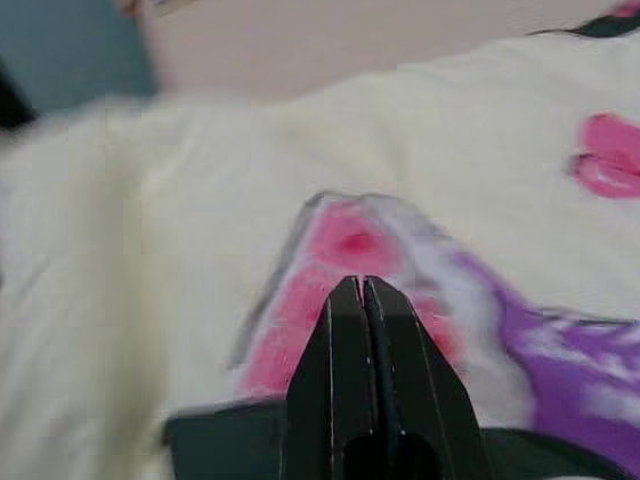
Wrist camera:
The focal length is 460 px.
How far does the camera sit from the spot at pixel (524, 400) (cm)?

Around 12.3 centimetres.

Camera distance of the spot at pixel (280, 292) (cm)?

Maybe 15.3 centimetres.

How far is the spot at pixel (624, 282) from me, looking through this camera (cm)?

Around 17.2 centimetres.

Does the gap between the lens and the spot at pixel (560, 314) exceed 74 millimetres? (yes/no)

Yes.

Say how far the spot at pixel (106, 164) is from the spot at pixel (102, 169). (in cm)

Roughly 0.3 centimetres in a straight line.

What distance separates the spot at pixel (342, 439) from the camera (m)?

Looks like 0.066 metres.

